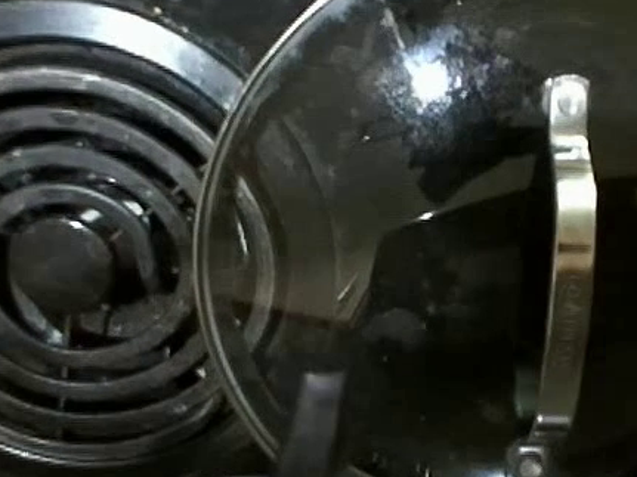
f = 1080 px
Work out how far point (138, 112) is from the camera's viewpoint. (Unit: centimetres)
37.1 centimetres

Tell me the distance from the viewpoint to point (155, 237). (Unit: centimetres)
38.4 centimetres

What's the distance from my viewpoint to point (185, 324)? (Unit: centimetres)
39.9 centimetres

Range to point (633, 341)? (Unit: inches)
14.9 inches

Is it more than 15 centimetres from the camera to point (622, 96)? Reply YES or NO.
YES

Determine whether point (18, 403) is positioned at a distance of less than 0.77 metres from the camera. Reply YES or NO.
YES

